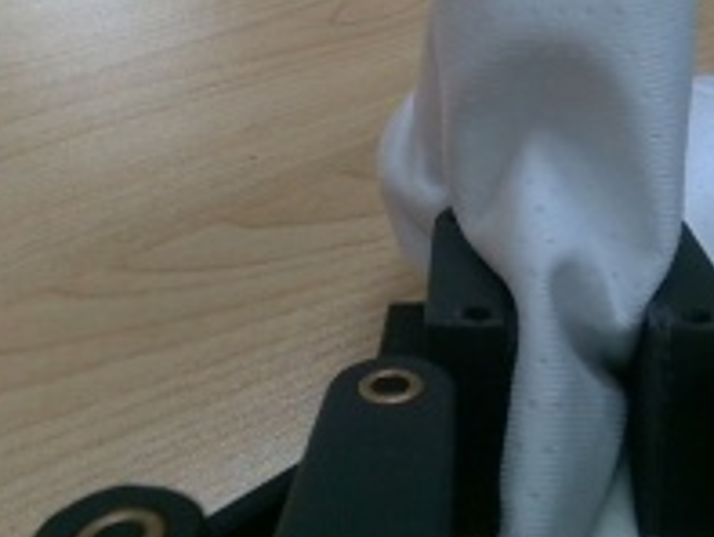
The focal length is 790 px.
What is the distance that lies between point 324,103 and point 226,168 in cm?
3.1

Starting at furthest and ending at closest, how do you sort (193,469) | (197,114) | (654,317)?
1. (197,114)
2. (193,469)
3. (654,317)

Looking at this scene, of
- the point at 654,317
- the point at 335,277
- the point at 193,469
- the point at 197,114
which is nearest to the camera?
the point at 654,317

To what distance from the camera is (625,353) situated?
8.4 centimetres

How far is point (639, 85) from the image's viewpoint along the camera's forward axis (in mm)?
81

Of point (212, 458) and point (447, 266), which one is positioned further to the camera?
point (212, 458)

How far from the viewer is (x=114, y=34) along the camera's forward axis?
0.676ft

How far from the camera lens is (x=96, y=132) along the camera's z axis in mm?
187

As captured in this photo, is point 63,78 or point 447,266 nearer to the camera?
point 447,266

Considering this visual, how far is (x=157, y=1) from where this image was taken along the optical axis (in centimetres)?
21.5

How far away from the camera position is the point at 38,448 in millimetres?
144

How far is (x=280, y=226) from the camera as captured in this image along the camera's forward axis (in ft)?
0.568

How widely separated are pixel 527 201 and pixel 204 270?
9.3 centimetres

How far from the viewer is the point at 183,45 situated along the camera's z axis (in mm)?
205

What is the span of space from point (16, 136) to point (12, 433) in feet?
0.233

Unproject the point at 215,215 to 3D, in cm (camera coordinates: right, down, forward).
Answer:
(-2.9, -1.2, 17.4)

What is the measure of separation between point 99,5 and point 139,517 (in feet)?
0.589

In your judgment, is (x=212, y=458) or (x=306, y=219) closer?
(x=212, y=458)

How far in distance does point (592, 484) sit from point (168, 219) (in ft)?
0.380

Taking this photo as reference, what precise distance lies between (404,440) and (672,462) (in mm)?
30

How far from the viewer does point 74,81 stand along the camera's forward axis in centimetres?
19.5

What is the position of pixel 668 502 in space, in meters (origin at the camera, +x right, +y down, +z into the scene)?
(0.032, 0.024, 0.078)

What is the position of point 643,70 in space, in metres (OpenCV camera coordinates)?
(0.031, -0.021, 0.080)
